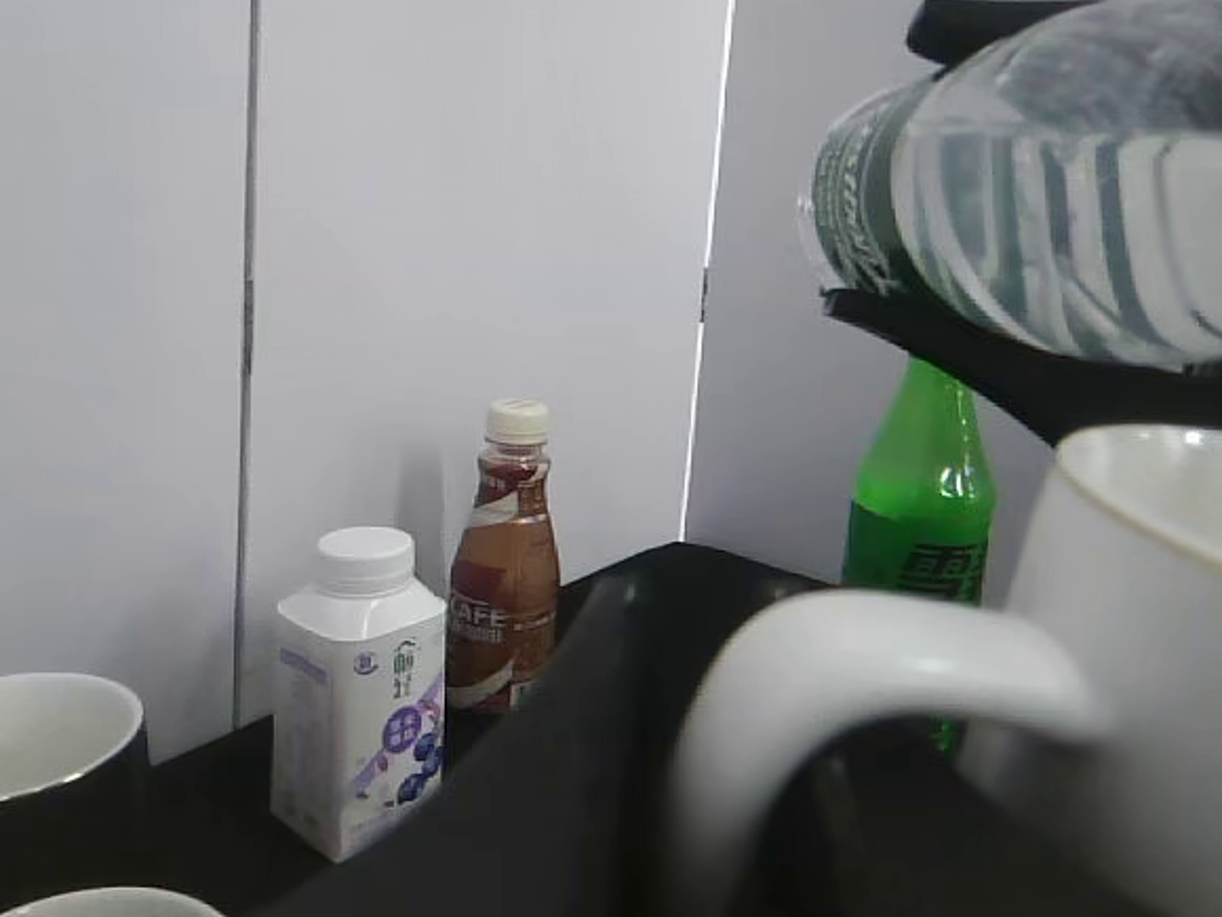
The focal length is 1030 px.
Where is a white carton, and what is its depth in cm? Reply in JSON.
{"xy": [359, 686], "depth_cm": 41.3}
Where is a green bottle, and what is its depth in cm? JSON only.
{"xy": [917, 504], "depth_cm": 44.5}
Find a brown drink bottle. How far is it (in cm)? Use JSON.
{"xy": [504, 557], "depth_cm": 53.0}
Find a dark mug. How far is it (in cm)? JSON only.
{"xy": [64, 747], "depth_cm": 36.1}
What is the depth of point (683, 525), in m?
0.861
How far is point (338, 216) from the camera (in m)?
0.514
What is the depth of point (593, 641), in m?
0.099
